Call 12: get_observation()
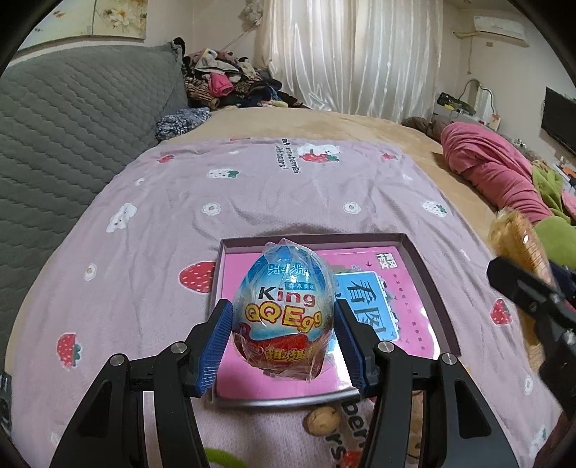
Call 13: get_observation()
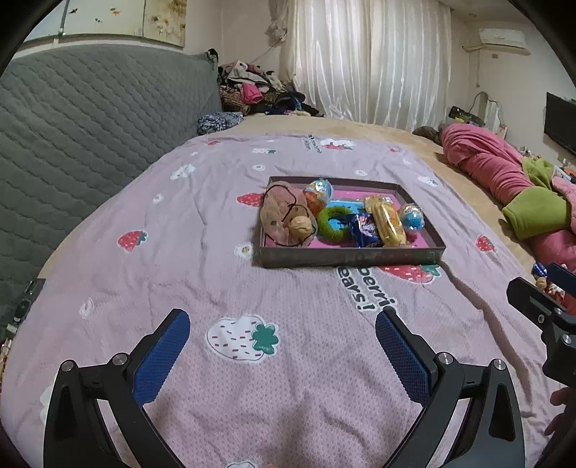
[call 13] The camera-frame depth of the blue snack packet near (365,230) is 319 millimetres.
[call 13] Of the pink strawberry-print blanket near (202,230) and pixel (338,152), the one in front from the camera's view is the pink strawberry-print blanket near (202,230).
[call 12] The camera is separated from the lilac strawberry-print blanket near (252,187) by 464 millimetres.
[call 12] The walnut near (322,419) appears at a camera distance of 169 millimetres.
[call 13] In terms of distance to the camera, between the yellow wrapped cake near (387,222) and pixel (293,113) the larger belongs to pixel (293,113).
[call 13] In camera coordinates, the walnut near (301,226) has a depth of 327 millimetres.
